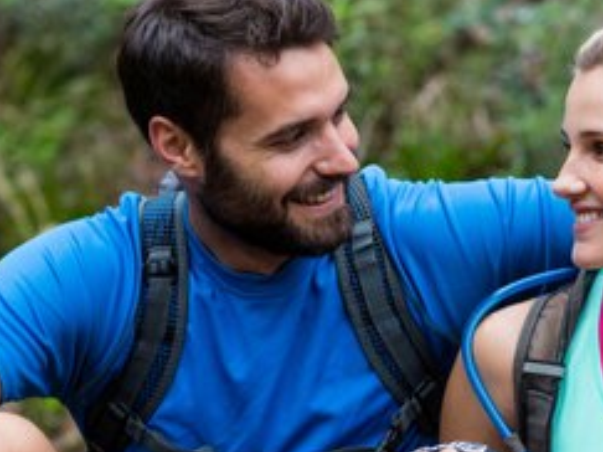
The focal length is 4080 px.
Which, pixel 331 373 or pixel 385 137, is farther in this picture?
pixel 385 137

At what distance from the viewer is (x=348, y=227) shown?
7.88 meters

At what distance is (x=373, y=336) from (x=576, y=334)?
0.59 metres

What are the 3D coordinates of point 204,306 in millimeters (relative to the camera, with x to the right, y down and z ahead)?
(-188, 157, 7939)

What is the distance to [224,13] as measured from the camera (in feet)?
25.8

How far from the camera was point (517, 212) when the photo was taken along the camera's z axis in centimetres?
803

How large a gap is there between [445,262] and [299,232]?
0.34m

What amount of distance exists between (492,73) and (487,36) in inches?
22.0

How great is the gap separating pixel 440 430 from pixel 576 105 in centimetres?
89

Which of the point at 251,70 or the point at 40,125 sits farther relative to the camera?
the point at 40,125

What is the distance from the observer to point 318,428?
791 cm

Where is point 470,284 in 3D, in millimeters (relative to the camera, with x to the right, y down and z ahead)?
(329, 114, 7949)

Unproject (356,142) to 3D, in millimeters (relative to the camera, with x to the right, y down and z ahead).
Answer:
(107, -163, 8016)

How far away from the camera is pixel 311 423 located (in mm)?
7911

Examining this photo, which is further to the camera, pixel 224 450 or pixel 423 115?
pixel 423 115

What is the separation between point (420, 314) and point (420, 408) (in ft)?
0.61

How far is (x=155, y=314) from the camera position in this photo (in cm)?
786

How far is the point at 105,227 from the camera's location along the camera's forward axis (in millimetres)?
7927

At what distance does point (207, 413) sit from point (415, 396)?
0.41 meters

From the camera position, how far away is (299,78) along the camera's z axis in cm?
784

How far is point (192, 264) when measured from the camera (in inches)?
316
